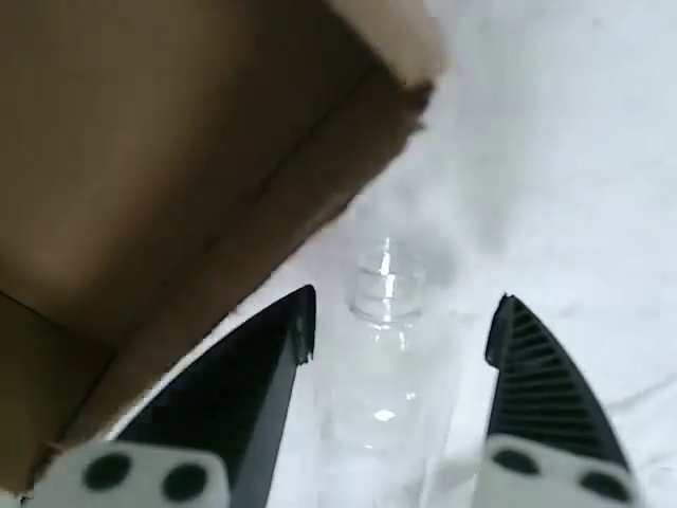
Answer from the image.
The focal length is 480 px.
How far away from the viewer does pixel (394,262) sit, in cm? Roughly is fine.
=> 14 centimetres
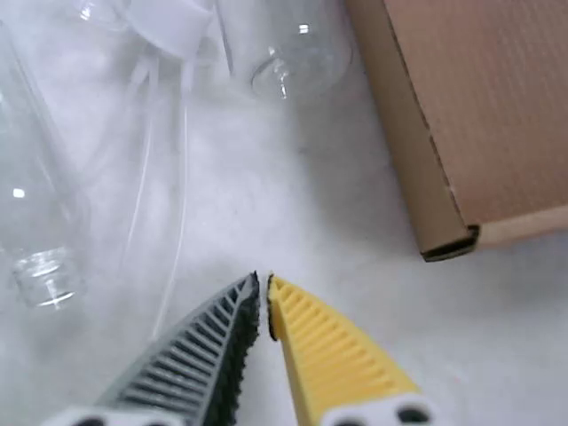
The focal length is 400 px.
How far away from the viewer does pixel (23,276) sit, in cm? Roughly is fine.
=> 16 centimetres
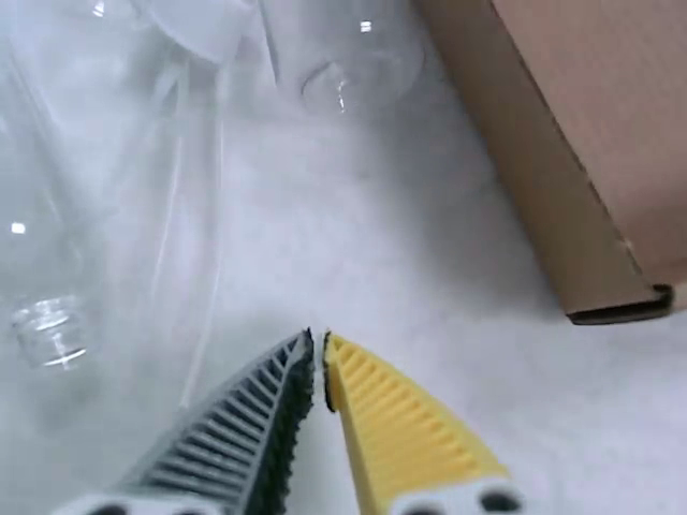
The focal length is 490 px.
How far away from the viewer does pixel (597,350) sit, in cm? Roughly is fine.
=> 15 centimetres
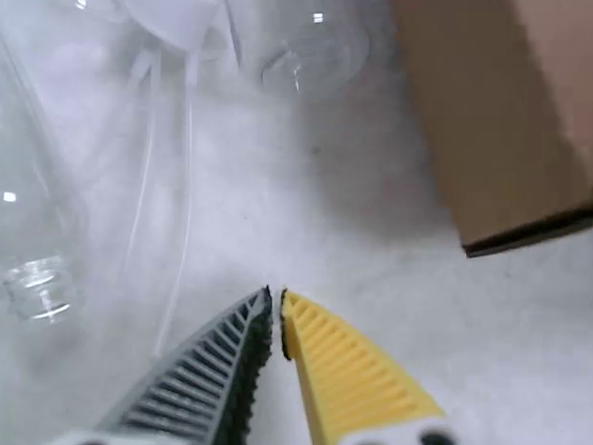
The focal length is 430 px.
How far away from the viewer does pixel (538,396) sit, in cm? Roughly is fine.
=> 14 centimetres
